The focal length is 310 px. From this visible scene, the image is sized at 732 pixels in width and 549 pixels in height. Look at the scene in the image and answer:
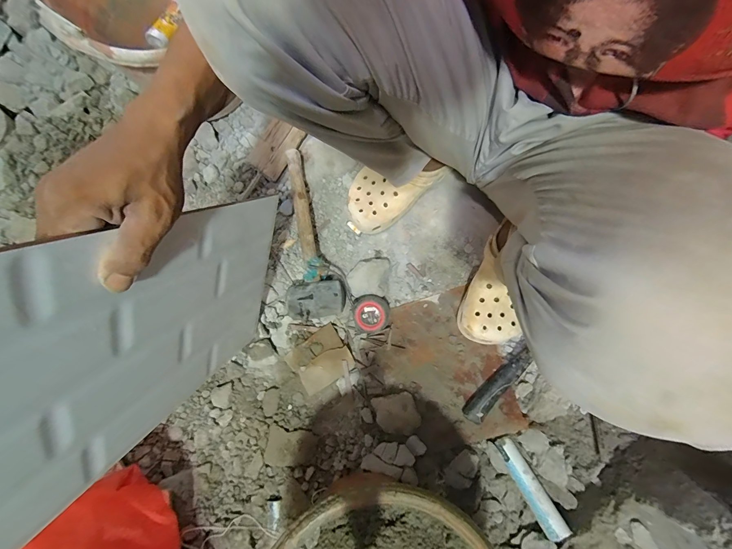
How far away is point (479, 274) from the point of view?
50.7 centimetres

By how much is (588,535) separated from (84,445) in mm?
604

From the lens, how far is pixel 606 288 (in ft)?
0.43

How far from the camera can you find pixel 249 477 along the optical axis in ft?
1.62

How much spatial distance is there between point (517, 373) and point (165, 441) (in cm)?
56.6

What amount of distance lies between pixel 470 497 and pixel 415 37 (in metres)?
0.60

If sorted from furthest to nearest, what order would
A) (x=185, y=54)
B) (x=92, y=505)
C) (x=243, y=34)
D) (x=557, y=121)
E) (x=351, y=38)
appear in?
(x=92, y=505), (x=557, y=121), (x=185, y=54), (x=351, y=38), (x=243, y=34)

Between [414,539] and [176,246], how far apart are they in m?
0.37

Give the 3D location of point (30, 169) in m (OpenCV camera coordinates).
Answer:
(-0.619, -0.195, 0.575)

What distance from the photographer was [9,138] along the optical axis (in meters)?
0.59

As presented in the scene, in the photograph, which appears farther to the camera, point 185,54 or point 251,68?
point 185,54

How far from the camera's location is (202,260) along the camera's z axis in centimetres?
32.4

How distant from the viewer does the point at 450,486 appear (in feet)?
1.59

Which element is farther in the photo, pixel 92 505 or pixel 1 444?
pixel 92 505

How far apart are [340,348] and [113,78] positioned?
72.9cm

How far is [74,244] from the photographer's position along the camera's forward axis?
197 millimetres

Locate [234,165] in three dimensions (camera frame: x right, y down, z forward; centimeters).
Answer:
(-25.7, -21.2, 60.8)

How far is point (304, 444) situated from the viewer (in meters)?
0.51

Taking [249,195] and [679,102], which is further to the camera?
[249,195]

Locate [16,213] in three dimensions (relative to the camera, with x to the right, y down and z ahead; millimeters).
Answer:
(-624, -109, 556)

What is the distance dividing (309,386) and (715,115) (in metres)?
0.58

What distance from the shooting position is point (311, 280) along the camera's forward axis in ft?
1.75

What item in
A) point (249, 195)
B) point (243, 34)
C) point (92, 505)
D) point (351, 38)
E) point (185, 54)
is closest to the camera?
point (243, 34)
